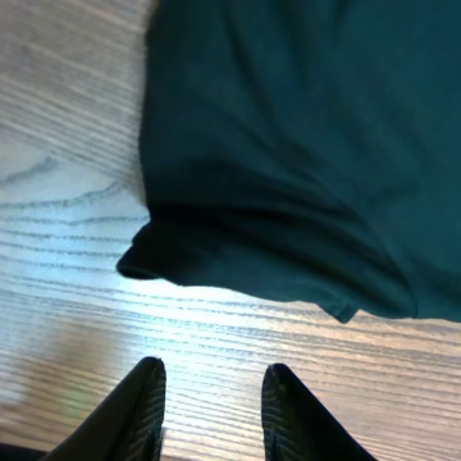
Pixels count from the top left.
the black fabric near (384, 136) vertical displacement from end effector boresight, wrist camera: 28mm up
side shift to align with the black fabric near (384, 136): 76mm to the right
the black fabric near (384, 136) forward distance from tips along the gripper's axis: 116mm
